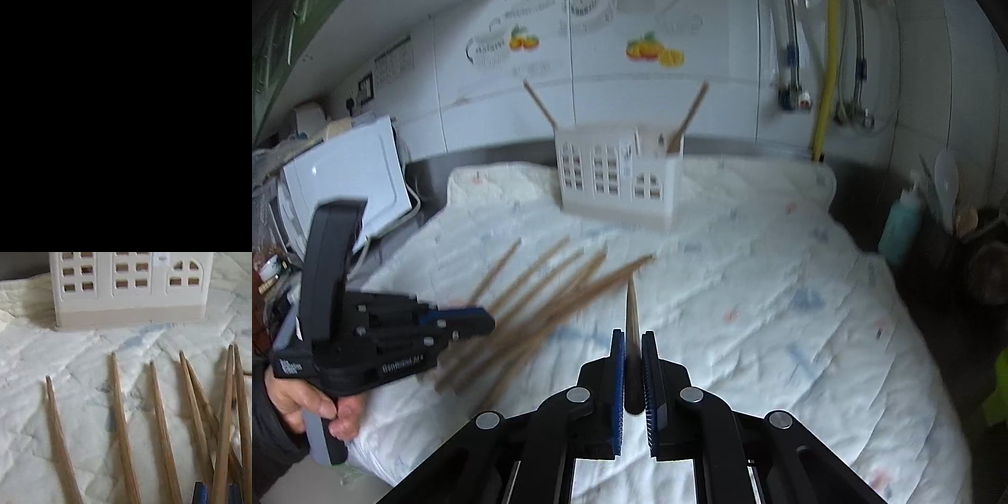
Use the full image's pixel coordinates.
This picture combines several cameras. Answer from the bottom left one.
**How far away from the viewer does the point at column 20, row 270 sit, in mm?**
I'd estimate 370 mm.

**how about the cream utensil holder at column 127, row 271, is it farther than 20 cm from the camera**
Yes

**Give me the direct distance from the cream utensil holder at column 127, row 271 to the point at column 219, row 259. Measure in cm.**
It comes to 21 cm.

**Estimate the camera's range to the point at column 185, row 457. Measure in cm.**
The point at column 185, row 457 sits about 18 cm away.

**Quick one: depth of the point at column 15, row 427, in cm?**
I'd say 22 cm.

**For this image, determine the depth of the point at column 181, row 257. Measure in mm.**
Roughly 303 mm from the viewpoint.

